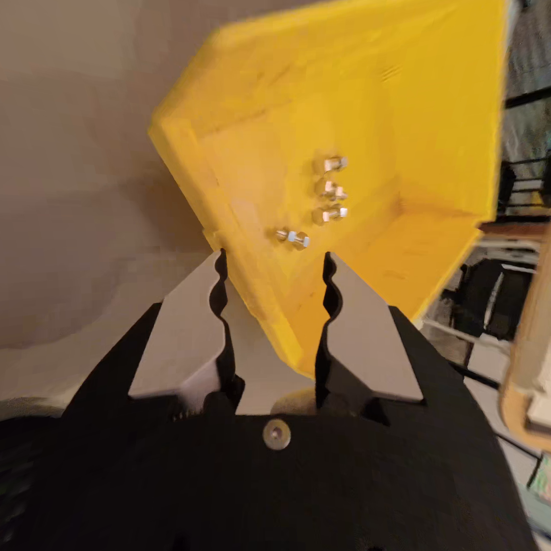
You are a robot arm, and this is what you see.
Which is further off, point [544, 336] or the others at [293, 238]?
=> Point [544, 336].
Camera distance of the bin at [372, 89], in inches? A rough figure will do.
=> 10 in.
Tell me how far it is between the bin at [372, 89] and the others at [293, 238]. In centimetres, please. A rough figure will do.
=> 20 cm.
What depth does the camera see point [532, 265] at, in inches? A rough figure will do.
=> 53 in.
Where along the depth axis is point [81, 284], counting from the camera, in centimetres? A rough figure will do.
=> 15 cm.
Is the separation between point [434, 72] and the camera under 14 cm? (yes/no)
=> No.
